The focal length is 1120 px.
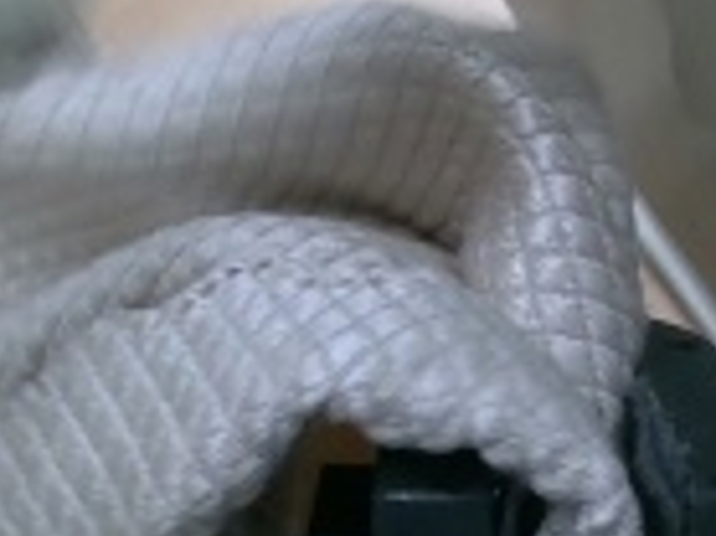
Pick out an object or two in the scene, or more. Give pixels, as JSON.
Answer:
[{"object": "grey cloth", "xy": [244, 347]}]

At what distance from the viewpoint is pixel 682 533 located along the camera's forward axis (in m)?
0.07

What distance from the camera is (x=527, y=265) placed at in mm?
90

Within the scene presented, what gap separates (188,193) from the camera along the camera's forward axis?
0.10m

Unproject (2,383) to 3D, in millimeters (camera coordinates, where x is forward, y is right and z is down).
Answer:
(102, -32, 11)

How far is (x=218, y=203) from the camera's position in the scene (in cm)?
10.2

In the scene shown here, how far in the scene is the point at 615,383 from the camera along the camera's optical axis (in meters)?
0.09

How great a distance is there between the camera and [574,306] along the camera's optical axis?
0.09 metres

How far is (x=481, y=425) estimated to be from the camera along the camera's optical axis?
0.08 m

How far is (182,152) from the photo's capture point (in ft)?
0.33
